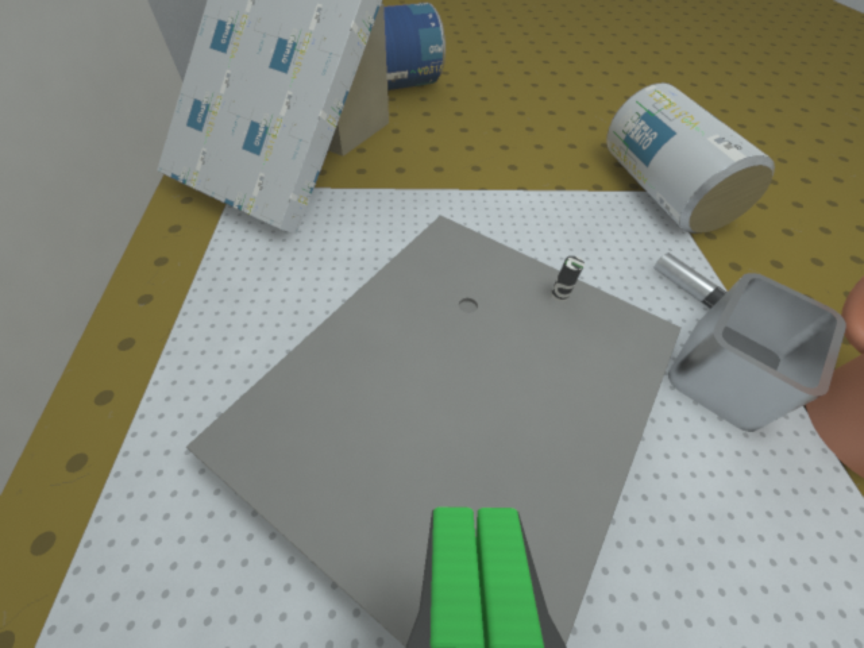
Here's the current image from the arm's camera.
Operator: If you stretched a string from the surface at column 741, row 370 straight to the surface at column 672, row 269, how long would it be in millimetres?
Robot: 101 mm
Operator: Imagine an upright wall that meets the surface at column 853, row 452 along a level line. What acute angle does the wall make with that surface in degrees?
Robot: 0 degrees
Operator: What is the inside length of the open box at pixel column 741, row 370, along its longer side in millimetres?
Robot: 62 mm
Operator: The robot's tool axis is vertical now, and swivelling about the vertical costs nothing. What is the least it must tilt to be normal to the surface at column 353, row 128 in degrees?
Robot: 90 degrees
